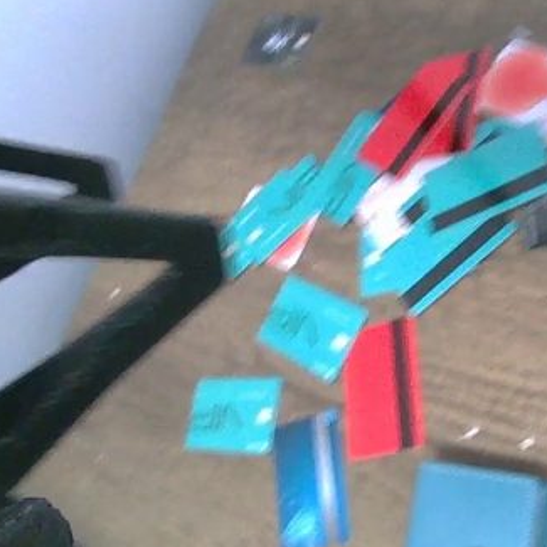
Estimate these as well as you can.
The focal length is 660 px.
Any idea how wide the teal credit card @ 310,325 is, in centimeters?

5.5 cm

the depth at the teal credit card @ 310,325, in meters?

0.470 m

